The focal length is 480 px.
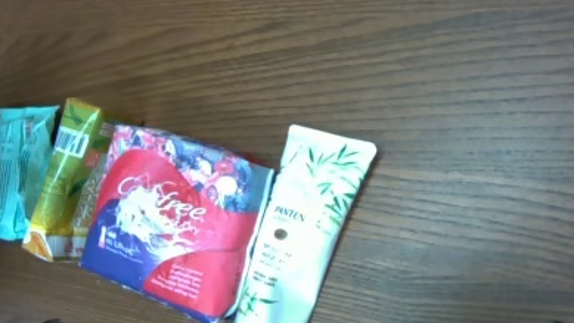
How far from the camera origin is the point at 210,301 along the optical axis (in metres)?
0.336

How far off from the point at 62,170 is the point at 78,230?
5.3 cm

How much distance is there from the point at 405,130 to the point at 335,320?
15.1 centimetres

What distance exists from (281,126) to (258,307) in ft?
0.479

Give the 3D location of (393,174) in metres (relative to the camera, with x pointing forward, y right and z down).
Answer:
(0.355, 0.079, 0.010)

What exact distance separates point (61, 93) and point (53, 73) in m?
0.026

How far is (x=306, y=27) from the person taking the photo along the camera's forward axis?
15.70 inches

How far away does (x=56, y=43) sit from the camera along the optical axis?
49.8cm

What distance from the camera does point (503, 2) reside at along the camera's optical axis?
34.4 cm

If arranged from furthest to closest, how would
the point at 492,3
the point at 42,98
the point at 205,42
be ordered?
1. the point at 42,98
2. the point at 205,42
3. the point at 492,3

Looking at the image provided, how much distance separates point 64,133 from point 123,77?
0.093m

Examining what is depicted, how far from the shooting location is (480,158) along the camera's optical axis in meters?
0.335

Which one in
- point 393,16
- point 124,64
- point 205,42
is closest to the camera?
point 393,16

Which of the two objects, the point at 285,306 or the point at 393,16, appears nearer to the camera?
the point at 285,306

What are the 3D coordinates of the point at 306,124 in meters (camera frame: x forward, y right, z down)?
(0.385, 0.016, -0.029)

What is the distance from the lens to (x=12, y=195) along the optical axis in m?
0.449

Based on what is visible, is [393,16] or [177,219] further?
[393,16]

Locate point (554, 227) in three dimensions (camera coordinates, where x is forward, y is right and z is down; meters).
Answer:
(0.311, 0.178, 0.044)

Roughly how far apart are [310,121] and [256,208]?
8.6cm

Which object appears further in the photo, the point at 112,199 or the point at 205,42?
the point at 205,42

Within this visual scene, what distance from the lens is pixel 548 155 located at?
31.9cm

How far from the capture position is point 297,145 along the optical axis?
37.0cm

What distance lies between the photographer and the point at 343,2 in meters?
0.391
